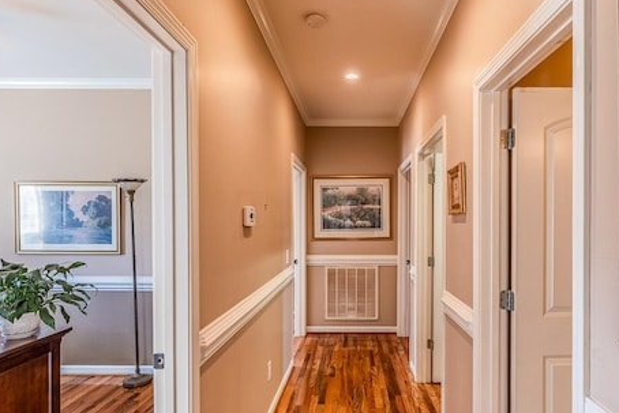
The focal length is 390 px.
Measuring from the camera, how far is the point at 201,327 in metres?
1.47

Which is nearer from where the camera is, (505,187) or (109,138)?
(505,187)

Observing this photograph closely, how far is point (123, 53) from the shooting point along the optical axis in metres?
3.28

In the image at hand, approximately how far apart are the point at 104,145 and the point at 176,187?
287 centimetres

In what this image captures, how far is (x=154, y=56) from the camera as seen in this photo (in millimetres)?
1422

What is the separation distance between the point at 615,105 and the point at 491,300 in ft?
3.17

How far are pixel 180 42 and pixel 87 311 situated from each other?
3260 mm

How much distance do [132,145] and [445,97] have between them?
112 inches

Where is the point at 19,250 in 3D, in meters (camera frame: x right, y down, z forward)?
(-2.58, 0.41, 3.79)

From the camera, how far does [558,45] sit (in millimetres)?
1177

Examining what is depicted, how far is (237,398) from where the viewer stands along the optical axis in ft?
6.35

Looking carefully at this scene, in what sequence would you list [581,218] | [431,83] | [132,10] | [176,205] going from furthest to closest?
[431,83]
[176,205]
[132,10]
[581,218]

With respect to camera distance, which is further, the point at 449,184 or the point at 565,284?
the point at 449,184

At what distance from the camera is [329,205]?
15.8 ft

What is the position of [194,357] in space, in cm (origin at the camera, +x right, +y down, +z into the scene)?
(-40, 54, 139)

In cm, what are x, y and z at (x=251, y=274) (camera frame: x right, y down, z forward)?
(-32, 40, 226)

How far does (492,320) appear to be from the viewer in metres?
1.52

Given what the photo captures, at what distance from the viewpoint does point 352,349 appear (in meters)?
4.13

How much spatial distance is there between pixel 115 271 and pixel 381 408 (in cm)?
269

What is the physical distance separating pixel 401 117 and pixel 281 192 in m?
1.95

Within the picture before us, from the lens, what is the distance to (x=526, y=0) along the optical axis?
48.2 inches

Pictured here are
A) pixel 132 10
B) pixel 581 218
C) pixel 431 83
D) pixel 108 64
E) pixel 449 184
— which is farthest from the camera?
pixel 108 64

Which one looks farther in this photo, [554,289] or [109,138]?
[109,138]
